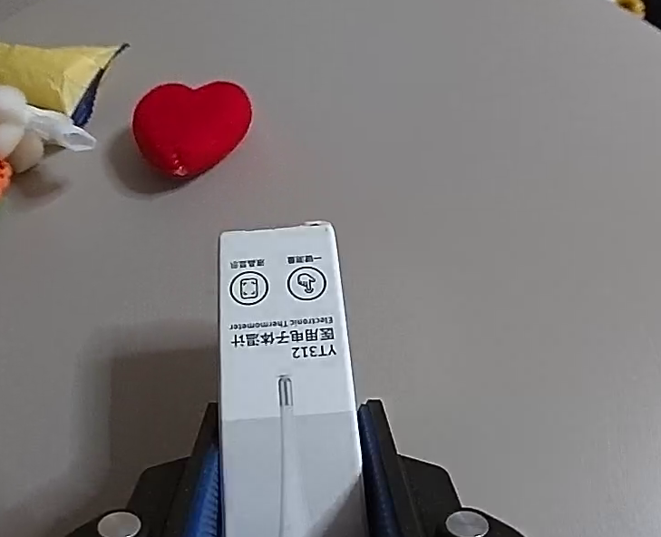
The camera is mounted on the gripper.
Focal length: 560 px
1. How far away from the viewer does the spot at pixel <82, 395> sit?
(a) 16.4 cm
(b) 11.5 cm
(a) 16.4 cm
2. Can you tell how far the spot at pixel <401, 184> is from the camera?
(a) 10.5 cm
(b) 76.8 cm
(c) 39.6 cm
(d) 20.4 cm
(d) 20.4 cm
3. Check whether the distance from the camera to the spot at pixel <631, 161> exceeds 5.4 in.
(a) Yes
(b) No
(a) Yes
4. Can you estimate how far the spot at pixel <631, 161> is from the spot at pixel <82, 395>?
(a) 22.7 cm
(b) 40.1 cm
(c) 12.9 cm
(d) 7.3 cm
(a) 22.7 cm
